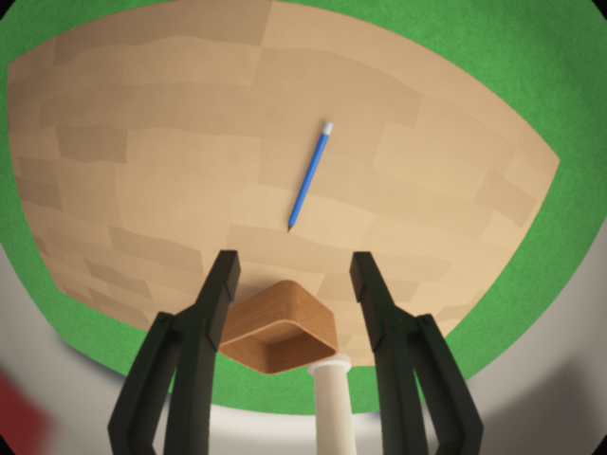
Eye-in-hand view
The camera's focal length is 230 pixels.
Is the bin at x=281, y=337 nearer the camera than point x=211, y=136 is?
No.
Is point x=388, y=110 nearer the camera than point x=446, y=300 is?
Yes.
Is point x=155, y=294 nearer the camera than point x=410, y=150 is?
No.
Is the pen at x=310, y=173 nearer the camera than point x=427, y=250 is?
Yes.
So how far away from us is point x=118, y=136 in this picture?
About 17.7 cm.
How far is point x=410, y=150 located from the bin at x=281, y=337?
About 33.4 cm.
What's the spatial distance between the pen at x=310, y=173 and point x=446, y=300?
About 31.6 cm.
